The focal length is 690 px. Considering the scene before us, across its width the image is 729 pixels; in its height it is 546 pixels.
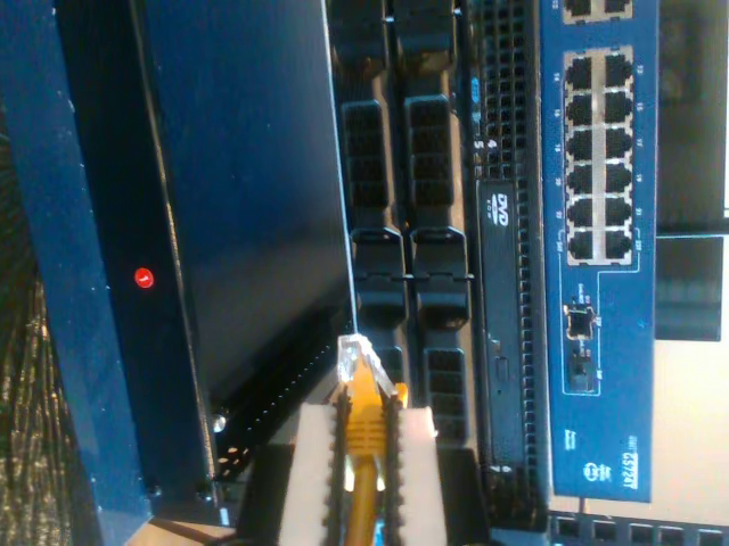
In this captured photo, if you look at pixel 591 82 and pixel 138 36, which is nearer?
pixel 591 82

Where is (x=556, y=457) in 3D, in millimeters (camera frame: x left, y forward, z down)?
(-85, 324, 87)

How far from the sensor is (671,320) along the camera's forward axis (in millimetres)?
2751

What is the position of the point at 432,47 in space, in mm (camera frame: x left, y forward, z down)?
(-24, 279, -90)

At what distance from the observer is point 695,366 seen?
2.761 m

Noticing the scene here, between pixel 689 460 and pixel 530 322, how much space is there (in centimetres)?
292.0

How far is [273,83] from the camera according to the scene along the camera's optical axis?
0.549m

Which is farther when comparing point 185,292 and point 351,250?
point 185,292

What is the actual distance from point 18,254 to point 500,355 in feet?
0.648

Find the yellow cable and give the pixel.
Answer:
[362,424]

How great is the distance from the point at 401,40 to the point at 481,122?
0.046m

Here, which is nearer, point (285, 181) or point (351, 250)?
point (351, 250)

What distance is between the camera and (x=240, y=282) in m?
0.502

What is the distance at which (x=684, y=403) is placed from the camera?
2806mm

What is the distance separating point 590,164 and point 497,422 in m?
0.121

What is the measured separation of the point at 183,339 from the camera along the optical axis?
1.183 ft

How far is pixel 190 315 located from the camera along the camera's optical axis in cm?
36.2

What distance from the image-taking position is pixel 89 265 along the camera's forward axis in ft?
1.147

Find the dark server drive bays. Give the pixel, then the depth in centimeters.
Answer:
(399, 228), 30.1 centimeters
